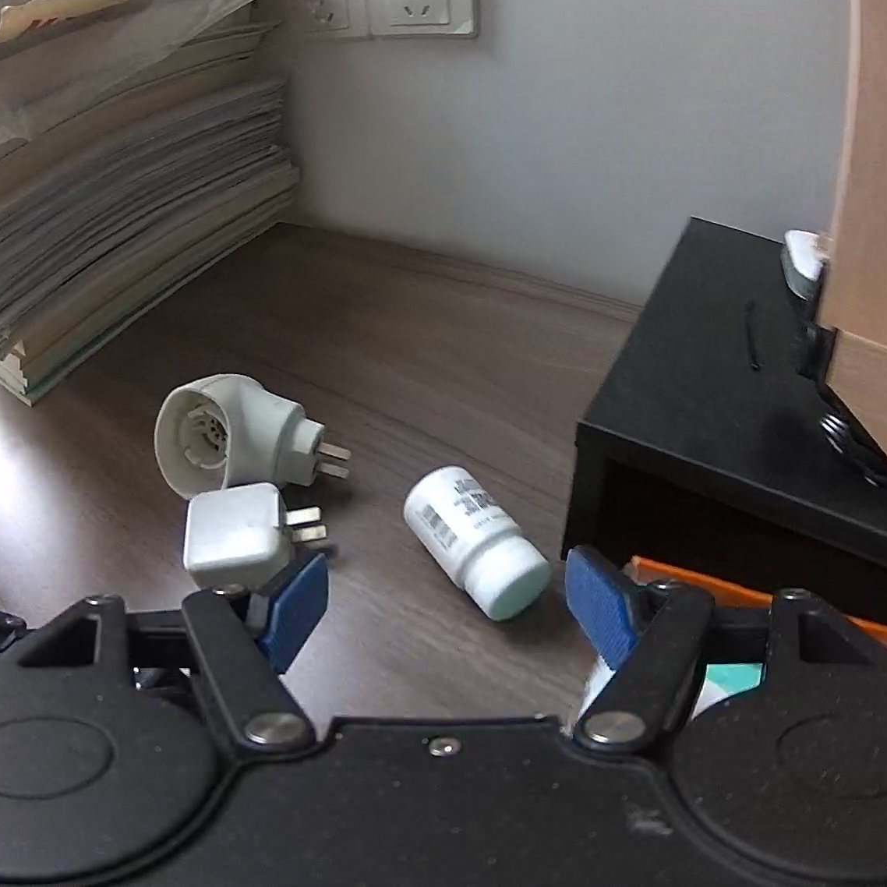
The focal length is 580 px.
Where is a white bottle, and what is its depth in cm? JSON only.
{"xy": [451, 515], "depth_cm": 21.3}
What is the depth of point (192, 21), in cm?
27.4
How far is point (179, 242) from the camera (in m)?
0.391
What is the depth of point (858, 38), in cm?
13.0
